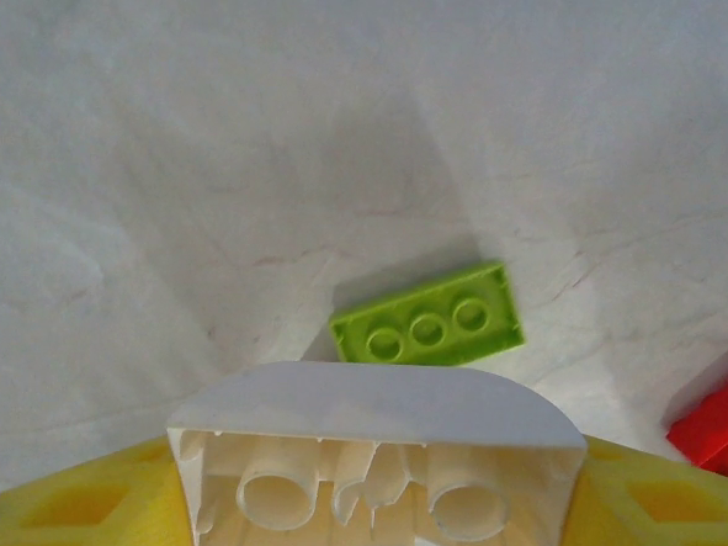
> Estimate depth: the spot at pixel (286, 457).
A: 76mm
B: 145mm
A
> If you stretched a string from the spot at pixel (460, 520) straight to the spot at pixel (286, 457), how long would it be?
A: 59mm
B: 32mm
B
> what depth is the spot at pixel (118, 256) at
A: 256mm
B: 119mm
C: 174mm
C
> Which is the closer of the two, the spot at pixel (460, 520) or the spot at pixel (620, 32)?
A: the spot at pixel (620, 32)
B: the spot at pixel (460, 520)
B
